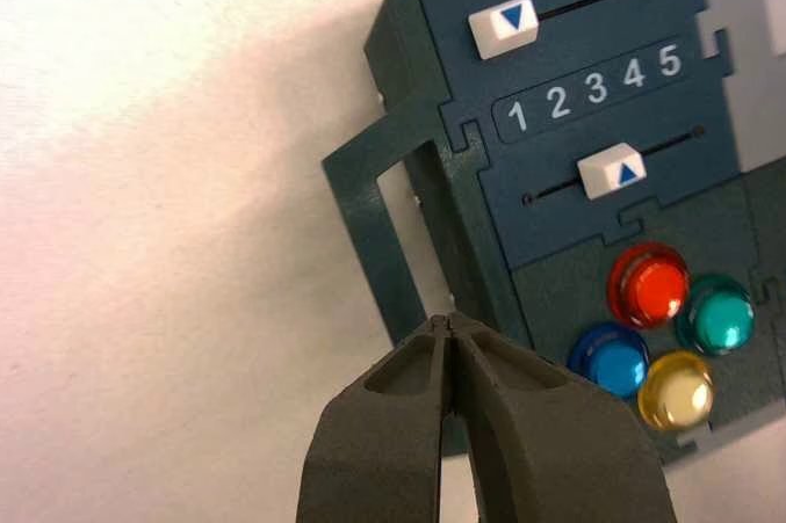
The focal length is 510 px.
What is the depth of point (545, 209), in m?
0.18
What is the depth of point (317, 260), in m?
0.25
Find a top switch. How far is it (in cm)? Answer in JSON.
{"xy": [506, 23], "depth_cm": 15.2}
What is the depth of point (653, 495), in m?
0.07
